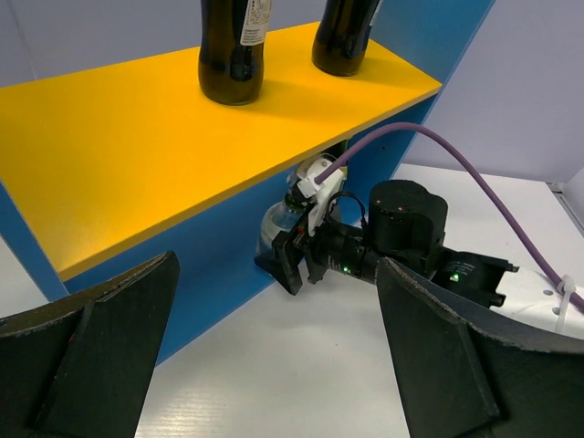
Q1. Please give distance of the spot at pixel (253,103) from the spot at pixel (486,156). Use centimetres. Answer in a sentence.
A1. The actual distance between the spot at pixel (253,103) and the spot at pixel (486,156) is close to 67.0 cm.

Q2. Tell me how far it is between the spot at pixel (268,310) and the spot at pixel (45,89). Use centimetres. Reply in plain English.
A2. Straight-line distance, the spot at pixel (268,310) to the spot at pixel (45,89): 37.5 cm.

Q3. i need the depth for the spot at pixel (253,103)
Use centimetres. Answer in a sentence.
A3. The distance between the lens and the spot at pixel (253,103) is 36.5 cm.

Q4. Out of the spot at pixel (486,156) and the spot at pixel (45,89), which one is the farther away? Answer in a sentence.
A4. As for the spot at pixel (486,156) and the spot at pixel (45,89), the farther away is the spot at pixel (486,156).

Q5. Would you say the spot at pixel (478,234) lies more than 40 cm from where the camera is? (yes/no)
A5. Yes.

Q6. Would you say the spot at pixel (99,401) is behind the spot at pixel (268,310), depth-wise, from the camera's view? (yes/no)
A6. No.

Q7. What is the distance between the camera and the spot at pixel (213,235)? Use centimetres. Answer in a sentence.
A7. The camera is separated from the spot at pixel (213,235) by 57.8 cm.

